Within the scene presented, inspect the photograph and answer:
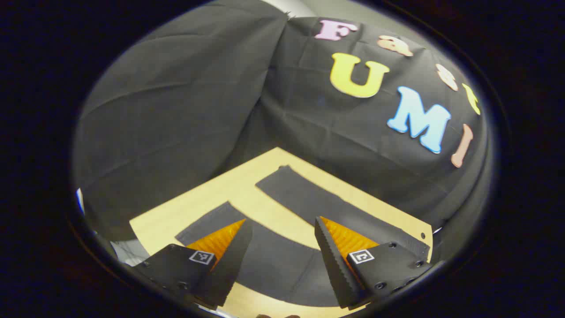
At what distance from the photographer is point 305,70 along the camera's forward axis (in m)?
0.810

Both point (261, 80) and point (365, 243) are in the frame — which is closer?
point (365, 243)

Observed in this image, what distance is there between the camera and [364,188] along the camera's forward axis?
0.866m

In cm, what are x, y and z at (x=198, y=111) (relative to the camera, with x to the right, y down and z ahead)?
(-61.7, -41.9, 85.9)

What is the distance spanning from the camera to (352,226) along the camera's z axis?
465 mm

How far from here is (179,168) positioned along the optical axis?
969mm

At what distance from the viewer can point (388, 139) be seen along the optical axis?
675mm

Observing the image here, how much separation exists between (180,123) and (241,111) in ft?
1.862

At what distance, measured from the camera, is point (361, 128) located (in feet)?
2.488

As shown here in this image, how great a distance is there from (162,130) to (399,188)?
1.680m

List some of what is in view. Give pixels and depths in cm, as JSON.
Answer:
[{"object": "light wooden table", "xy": [198, 203], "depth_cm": 40.8}]

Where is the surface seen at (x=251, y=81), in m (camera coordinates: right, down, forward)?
(-0.261, -0.786, 1.020)

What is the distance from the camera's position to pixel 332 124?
86.4 cm

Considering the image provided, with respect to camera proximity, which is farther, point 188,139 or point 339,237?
point 188,139

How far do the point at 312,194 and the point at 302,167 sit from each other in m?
0.234

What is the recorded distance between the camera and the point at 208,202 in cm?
42.5

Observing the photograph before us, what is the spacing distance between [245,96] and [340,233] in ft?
4.202
